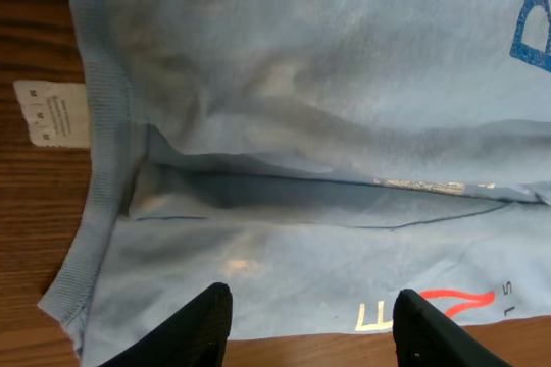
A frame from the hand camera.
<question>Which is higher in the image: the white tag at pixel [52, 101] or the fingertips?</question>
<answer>the white tag at pixel [52, 101]</answer>
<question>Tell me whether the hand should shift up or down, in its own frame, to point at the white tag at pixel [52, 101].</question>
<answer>up</answer>
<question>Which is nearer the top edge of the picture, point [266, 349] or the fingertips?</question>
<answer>the fingertips</answer>
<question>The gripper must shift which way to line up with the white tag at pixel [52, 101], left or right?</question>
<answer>left</answer>
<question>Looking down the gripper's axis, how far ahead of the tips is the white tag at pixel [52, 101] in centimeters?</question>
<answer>5.7 cm</answer>
